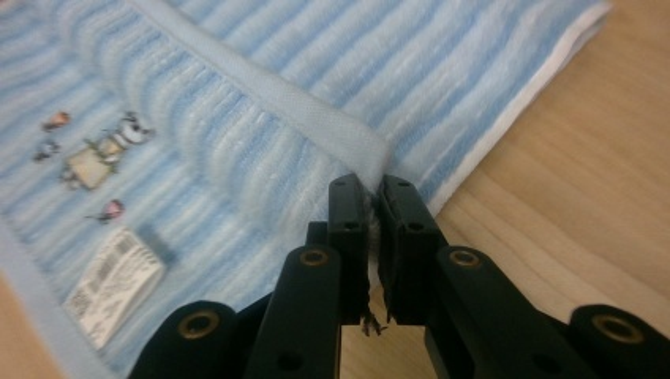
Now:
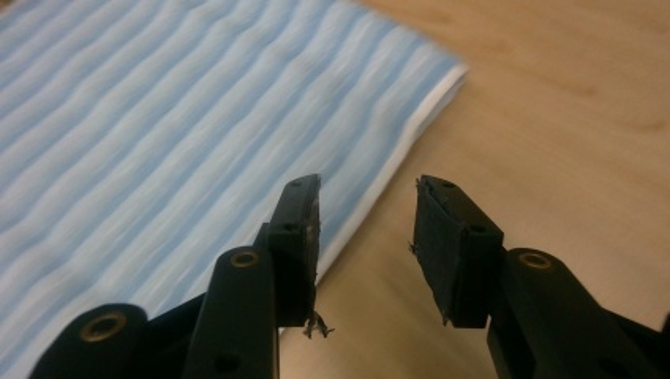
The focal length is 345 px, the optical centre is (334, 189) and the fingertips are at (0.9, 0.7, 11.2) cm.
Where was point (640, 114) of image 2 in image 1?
out of view
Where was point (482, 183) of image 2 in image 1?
[603, 160]
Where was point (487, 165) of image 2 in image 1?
[606, 141]
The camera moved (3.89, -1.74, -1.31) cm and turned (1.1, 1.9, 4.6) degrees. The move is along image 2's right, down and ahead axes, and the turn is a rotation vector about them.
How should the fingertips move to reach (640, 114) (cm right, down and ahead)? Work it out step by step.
Match in image 1: out of view, so can't triangulate
Depth by eye ≈ 16.8 cm
Right of the camera ≈ 15.1 cm
Down from the camera ≈ -3.7 cm
Offset = (right, down, depth) - fingertips = (15.1, -3.7, 16.8) - (0.9, 0.7, 11.2) = (14.2, -4.4, 5.6) cm
Between the fingers? no
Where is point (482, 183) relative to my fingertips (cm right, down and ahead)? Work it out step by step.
Match in image 1: (603, 160)
Lens distortion: small
With the camera's turn undone = (603, 160) rotated by (-1.1, -1.9, -4.6) degrees = (582, 147)
Parallax in x = 582 - 482 = 100 px
Pixels from centre = 582 - 334 = 248 px
Depth = (focal length · move right - pixels from centre · move ahead) / parallax = (345 · 3.89 - 248 · (-1.31)) / 100 = (1342.05 - (-324.88)) / 100 = 1666.93 / 100 = 16.7 cm
Right of the camera = (x - centre x) · depth / focal length = (482 - 334) · 16.7 / 345 = 7.2 cm
Down from the camera = (y - centre y) · depth / focal length = (183 - 189) · 16.7 / 345 = -0.3 cm
Offset = (right, down, depth) - fingertips = (7.2, -0.3, 16.7) - (0.9, 0.7, 11.2) = (6.3, -1.0, 5.5) cm
Between the fingers? no
